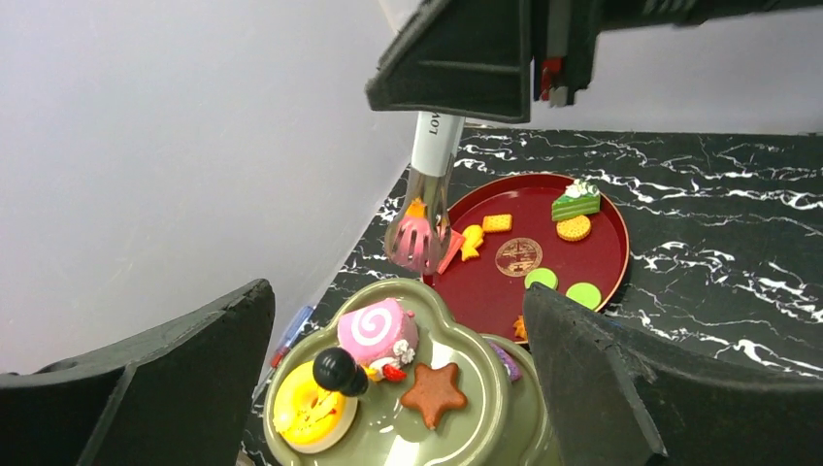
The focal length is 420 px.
Could you say which is larger in real life, the green cake slice or the black knob?
1: the green cake slice 2: the black knob
1
Which direction, right or left, gets the yellow donut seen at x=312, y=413 over to the green cake slice?
1: right 2: left
1
To get to the black knob, must the green cake slice move right or left in the picture?
1: right 2: left
2
Which is it in the photo: is the black knob up or down from the green cake slice?
1: down 2: up
1
For the yellow donut to end up at the dark-red plate seen at x=481, y=283, does it shift right or left?
1: right 2: left
1
